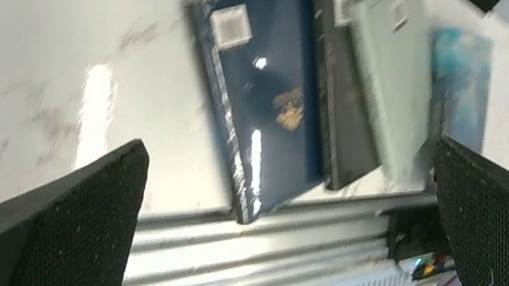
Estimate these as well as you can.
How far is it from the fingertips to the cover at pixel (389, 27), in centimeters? 39.9 cm
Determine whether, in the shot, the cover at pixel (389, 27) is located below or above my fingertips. above
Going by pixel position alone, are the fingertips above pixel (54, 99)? no
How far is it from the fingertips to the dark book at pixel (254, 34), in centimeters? 30.5 cm
